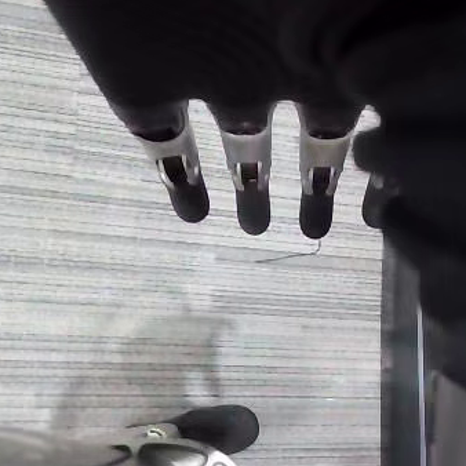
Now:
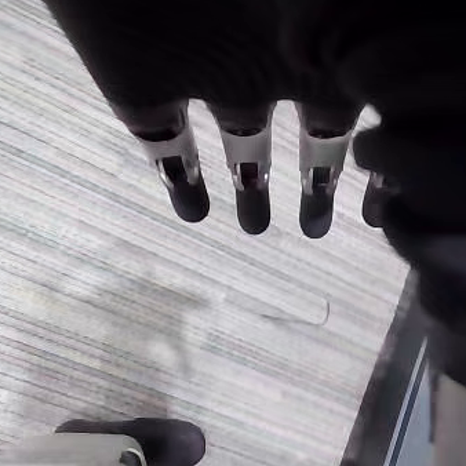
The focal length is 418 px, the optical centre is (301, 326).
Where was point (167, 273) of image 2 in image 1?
[153, 253]
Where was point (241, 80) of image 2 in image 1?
on the gripper
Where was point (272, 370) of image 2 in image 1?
[285, 311]
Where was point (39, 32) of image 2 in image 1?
out of view
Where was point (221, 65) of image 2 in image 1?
on the gripper
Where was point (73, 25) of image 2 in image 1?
on the gripper
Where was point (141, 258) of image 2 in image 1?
[124, 246]
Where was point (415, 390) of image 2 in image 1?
hidden
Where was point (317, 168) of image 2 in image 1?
on the gripper
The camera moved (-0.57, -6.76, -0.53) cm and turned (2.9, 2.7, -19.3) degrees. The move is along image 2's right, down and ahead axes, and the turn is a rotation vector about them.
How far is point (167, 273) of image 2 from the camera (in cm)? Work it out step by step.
In image 1: (153, 253)
Lens distortion: small
With the camera's turn undone = (153, 253) rotated by (-2.9, -2.7, 19.3) degrees = (162, 225)
Disparity in y = 225 - 273 = -48 px
Pixels from centre = 225 - 326 = -101 px
Depth = (focal length · move down - pixels from centre · move ahead) / disparity = (418 · (-6.76) - (-101) · (-0.53)) / (-48) = (-2825.68 - 53.53) / (-48) = -2879.21 / (-48) = 60.0 cm
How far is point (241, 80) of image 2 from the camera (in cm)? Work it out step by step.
In image 1: it moves with the camera, so can't triangulate
Depth by eye ≈ 8.4 cm
